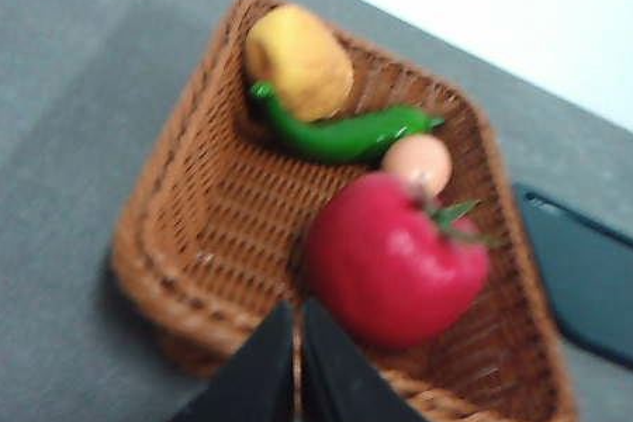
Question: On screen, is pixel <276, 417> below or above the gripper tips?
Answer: Below

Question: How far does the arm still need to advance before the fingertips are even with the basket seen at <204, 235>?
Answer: 178 mm

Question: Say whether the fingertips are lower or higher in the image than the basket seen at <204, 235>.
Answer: Lower

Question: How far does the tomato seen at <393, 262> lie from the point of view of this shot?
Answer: 265 mm

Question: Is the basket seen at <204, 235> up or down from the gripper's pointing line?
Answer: Down

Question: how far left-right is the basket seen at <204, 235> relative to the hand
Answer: Left: 47 mm

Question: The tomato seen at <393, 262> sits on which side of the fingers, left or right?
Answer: Right

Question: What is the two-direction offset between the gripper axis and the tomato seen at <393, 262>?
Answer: Right: 39 mm / down: 60 mm

